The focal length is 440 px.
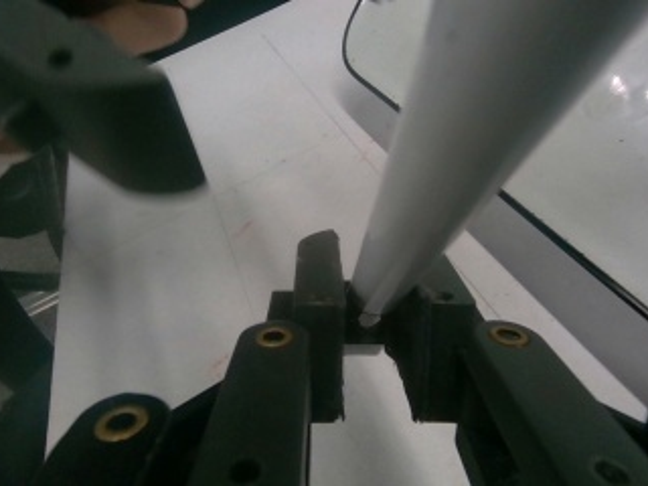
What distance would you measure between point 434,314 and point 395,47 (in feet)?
0.669

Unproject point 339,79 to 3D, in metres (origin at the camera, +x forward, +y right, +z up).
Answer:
(0.323, 0.011, 0.120)

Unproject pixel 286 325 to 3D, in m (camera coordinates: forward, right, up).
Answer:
(0.074, -0.006, -0.014)

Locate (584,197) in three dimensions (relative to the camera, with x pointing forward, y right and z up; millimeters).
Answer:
(149, 88, 15)

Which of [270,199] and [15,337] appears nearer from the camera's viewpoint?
[270,199]

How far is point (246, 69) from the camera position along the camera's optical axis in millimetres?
376

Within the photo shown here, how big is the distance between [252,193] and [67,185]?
16.8 cm

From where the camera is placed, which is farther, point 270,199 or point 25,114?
point 270,199

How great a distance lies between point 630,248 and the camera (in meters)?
0.135

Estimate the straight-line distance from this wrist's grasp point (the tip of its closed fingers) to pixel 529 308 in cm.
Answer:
9.5

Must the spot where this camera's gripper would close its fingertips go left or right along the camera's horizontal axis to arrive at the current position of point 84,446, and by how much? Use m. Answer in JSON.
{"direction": "left", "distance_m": 0.038}

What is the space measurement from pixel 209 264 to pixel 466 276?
5.30 inches

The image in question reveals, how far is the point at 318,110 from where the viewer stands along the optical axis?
1.006 feet

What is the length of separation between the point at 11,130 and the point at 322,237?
7.1cm

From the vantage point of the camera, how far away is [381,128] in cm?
27.3

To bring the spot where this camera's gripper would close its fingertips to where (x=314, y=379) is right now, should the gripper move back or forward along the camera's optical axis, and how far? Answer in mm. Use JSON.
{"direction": "back", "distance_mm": 35}

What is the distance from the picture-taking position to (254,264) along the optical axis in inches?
9.13

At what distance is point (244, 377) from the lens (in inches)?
2.44

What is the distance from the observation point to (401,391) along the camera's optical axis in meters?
0.167

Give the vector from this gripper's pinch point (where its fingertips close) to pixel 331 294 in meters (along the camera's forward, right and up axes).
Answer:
(-0.032, -0.008, -0.003)

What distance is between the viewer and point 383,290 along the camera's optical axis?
0.256 feet

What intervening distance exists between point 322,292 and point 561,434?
1.68 inches

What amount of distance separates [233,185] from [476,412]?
0.770 ft

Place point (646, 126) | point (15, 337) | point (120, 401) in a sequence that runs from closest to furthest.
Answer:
point (120, 401) < point (646, 126) < point (15, 337)

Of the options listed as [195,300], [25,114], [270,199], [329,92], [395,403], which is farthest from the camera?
[329,92]

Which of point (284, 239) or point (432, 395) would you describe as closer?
point (432, 395)

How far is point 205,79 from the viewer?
0.385 meters
